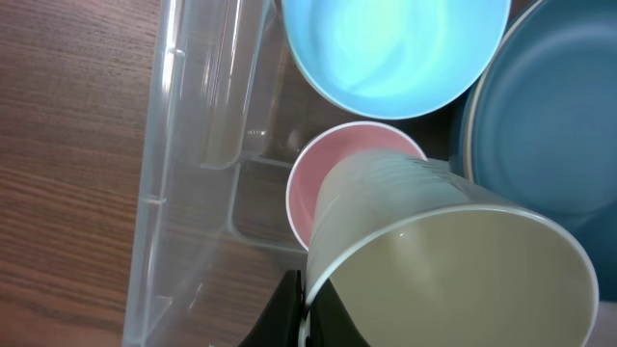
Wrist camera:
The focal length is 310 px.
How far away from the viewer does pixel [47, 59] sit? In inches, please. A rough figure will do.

9 in

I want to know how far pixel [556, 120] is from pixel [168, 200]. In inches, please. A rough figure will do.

12 in

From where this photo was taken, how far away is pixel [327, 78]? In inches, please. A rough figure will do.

8 in

